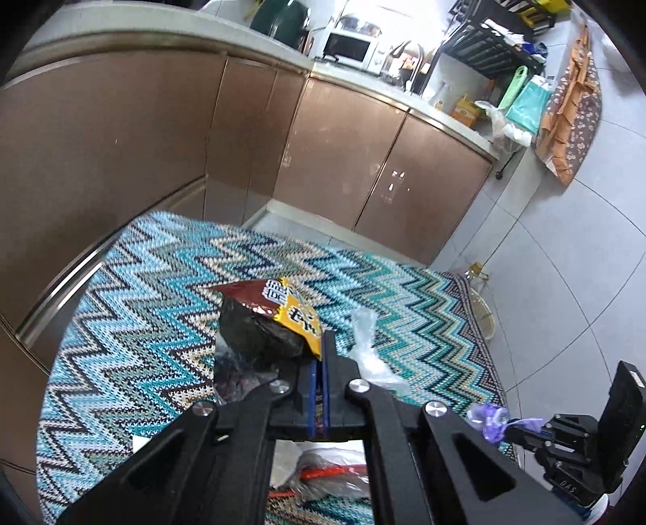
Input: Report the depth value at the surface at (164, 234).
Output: 28.5 cm.
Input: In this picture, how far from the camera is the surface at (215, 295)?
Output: 26.3 cm.
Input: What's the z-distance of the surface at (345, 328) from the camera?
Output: 29.1 cm.
